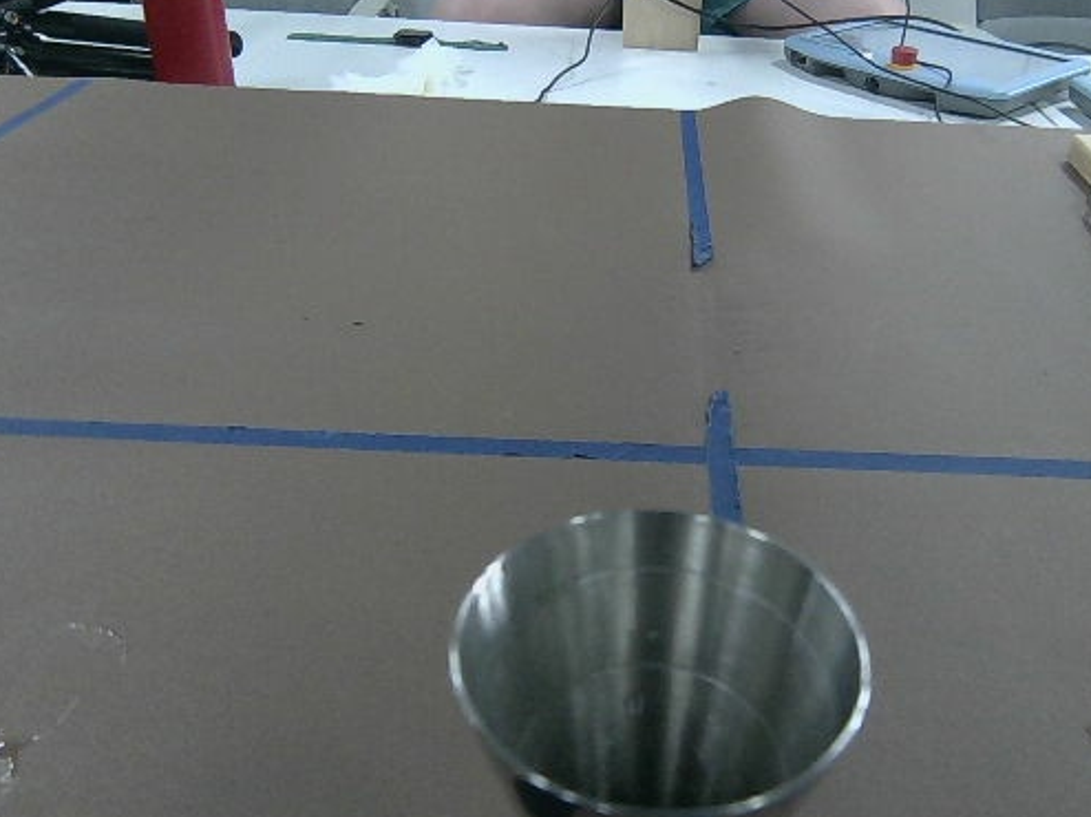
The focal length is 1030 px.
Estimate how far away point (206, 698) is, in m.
0.254
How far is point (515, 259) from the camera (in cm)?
48.4
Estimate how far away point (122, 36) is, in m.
0.903
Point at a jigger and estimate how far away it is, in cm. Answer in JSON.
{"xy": [661, 674], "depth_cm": 14.7}
